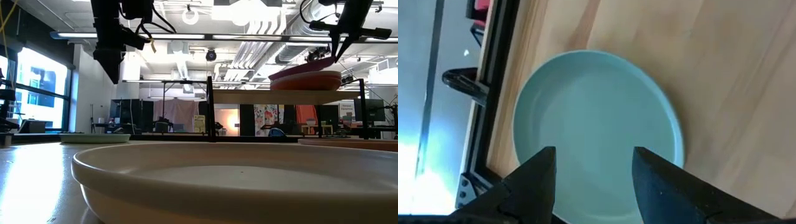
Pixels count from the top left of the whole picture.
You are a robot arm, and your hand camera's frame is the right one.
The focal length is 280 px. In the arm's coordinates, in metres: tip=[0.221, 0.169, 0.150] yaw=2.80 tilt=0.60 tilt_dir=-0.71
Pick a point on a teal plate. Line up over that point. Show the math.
Teal plate: pixel (596, 139)
Where the gripper would land: (684, 109)
Gap right in the picture: about -0.085 m
Gap up in the picture: about -0.038 m
Picture right, in the arm's axes = (cos(yaw), sin(yaw)) = (cos(2.80), sin(2.80)) = (-0.942, 0.335)
Picture up, in the arm's axes = (-sin(yaw), cos(yaw)) = (-0.335, -0.942)
Move = gap right * picture right + gap up * picture up = -0.085 * (-0.942, 0.335) + (-0.038) * (-0.335, -0.942) = (0.093, 0.007) m
New position = tip + move = (0.221, 0.169) + (0.093, 0.007) = (0.314, 0.176) m
Length of the move = sqrt(0.093^2 + 0.007^2) = 0.093 m
Lined up already (within 0.02 m)? 0.093 >= 0.02, so no
